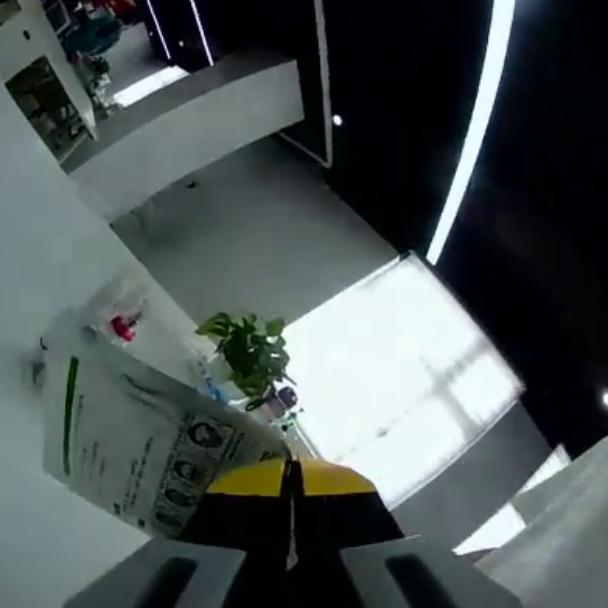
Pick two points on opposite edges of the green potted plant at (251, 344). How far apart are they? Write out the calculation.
True size ~ 28.5 cm
Endpoints: (233, 316), (276, 380)
Size in the image = sqrt((276 - 233)**2 + (380 - 316)**2) = 77 px
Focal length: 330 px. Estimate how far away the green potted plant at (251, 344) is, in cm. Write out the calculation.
Distance from the camera = focal length * true size / size in the image = 330 * 28.5 / 77 = 122.1 cm
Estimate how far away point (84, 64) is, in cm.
206.0
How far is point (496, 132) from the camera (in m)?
1.590
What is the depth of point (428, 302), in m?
2.718
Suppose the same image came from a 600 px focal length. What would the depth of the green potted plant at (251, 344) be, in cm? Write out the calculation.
Distance from the camera = focal length * true size / size in the image = 600 * 28.5 / 77 = 222.1 cm
